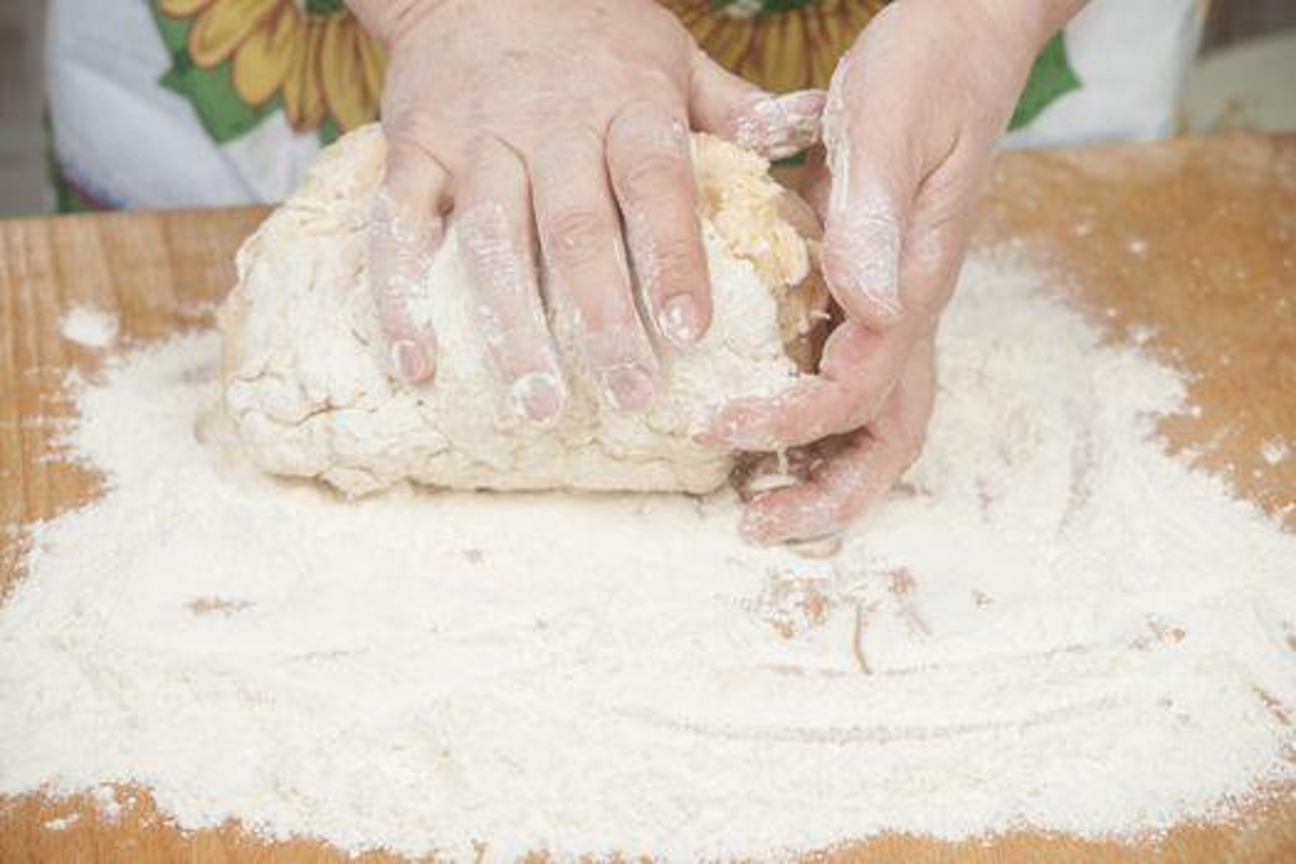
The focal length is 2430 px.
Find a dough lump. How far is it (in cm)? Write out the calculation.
Position in the image: (462, 413)
Opposite edges: (225, 364), (813, 329)
Size in pixels = √((813 − 225)² + (364 − 329)²) = 589 px
Physical size ≈ 17.5 cm
Depth = focal length × physical size ÷ size in pixels = 2430 × 17.5 ÷ 589 = 72.2 cm
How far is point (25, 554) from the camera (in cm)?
71.7
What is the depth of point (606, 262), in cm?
68.2
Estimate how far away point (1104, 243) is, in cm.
85.7
